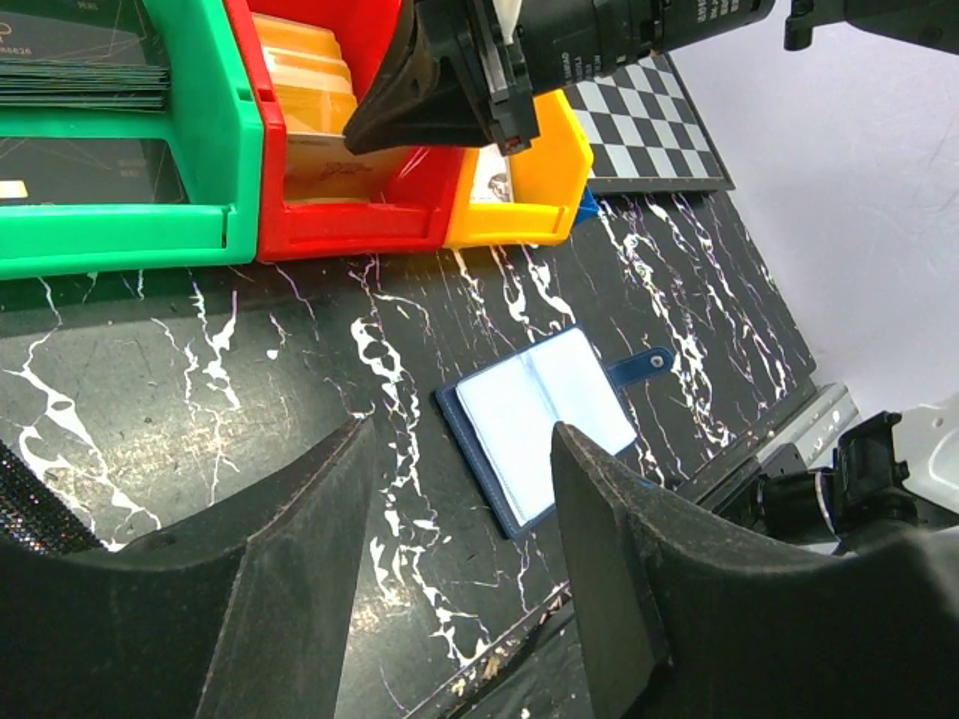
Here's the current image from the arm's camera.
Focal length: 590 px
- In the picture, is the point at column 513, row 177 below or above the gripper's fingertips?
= Above.
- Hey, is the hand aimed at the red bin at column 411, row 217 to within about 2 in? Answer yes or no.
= No.
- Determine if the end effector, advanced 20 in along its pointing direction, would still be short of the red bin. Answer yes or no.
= No.
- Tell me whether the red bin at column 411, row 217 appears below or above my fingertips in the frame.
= Above.
